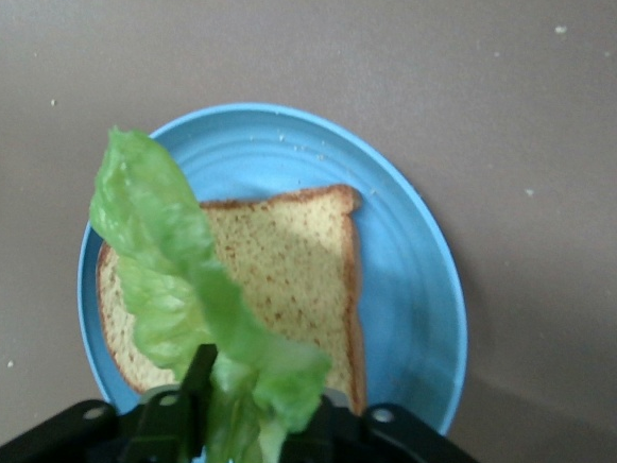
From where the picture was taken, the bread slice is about 17.9 cm away.
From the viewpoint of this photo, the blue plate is 17.6 cm away.
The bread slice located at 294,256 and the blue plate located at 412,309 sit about 5.6 cm from each other.
